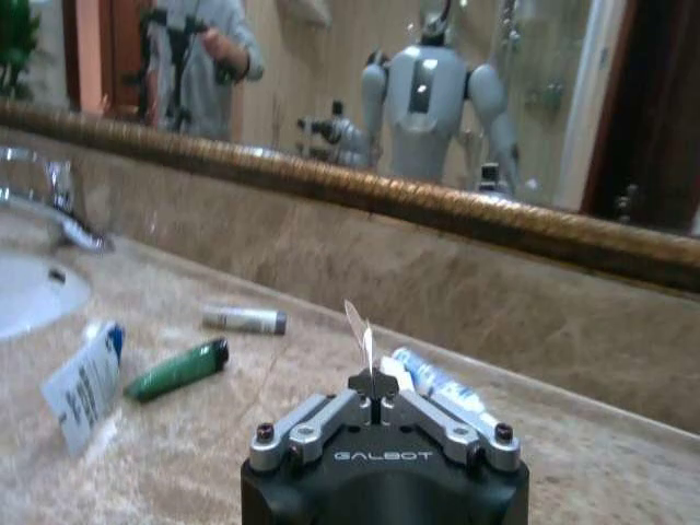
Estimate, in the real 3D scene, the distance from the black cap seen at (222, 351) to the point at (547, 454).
36.0cm.
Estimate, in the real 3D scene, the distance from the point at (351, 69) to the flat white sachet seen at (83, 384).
238.0cm.
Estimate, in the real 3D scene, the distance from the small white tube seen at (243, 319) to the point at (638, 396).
51.9cm.
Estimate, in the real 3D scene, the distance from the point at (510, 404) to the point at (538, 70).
209.4cm.
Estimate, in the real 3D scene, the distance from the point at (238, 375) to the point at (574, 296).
43.0cm.
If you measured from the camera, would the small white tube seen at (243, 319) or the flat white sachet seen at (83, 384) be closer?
The flat white sachet.
